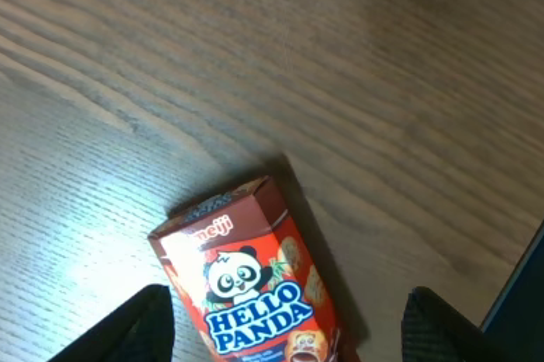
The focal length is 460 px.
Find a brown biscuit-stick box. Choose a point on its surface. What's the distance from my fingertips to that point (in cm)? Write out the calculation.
Where the fingertips would meet: at (280, 309), depth ≈ 9.5 cm
Brown biscuit-stick box: at (236, 261), depth ≈ 24.6 cm
Forward = object depth - fingertip depth = 24.6 - 9.5 = 15.1 cm
Right of the fingertips ≈ -2.5 cm
Down from the fingertips ≈ 2.7 cm
Total distance = √(forward² + right² + down²) = √(15.1² + (-2.5)² + 2.7²) = 15.5 cm
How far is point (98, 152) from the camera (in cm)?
27.4
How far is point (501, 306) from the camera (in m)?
0.300
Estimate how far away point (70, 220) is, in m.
0.280
